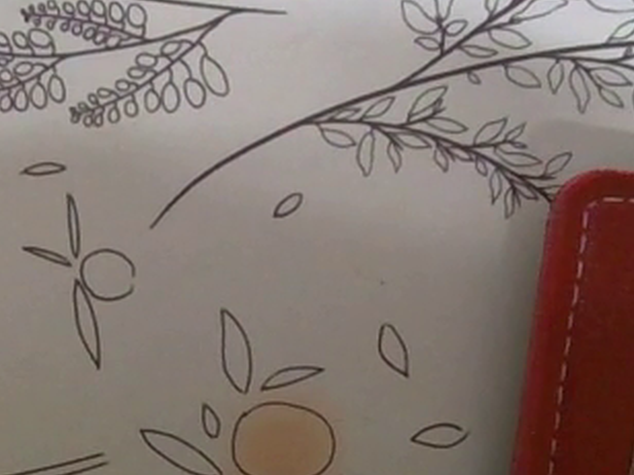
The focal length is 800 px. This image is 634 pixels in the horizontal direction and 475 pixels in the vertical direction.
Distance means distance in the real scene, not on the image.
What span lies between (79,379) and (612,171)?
2.68 inches

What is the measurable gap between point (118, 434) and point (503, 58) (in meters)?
0.066

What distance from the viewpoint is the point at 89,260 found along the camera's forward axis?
97mm

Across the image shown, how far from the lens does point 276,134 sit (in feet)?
0.322

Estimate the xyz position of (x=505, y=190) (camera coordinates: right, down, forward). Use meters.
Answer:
(0.023, -0.006, 0.101)

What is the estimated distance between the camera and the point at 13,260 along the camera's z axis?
0.314 feet

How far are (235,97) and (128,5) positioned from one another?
0.056 ft

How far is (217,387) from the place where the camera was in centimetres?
9.9

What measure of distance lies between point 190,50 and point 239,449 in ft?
0.163

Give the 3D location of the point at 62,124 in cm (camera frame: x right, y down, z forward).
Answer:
(-3.1, -1.4, 9.6)

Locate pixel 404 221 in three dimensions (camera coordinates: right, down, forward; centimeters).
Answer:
(1.0, -0.2, 10.0)

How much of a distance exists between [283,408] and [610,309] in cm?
4.0

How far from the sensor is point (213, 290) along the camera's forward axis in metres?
0.098

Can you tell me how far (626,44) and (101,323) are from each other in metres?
0.072

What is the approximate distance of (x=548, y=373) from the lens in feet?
0.318

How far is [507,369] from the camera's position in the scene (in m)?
0.102

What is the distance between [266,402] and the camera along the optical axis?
99mm

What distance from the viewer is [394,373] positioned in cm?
10.1
